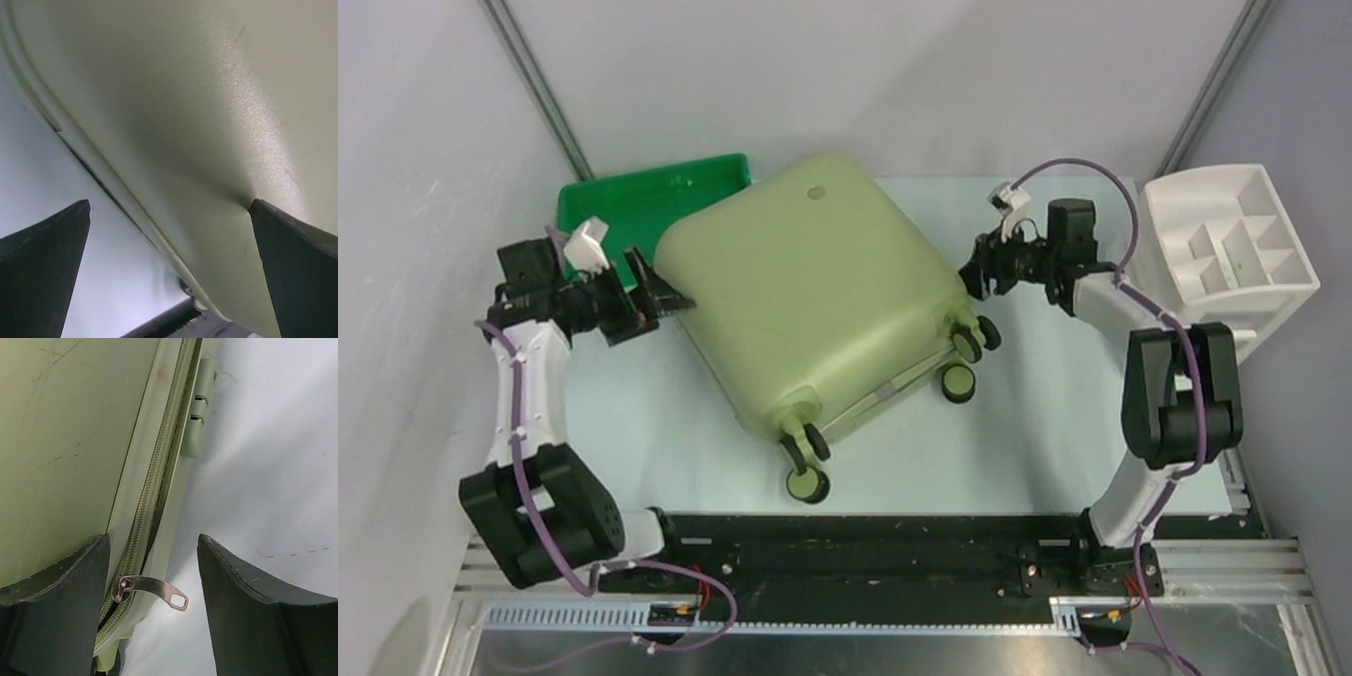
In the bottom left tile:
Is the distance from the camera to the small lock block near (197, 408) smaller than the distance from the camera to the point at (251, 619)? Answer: no
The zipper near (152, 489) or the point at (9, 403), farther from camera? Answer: the zipper near (152, 489)
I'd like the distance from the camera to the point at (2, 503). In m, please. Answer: 0.100 m
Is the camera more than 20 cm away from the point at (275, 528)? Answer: yes
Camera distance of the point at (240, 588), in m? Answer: 0.078 m
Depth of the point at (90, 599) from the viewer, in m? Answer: 0.107 m
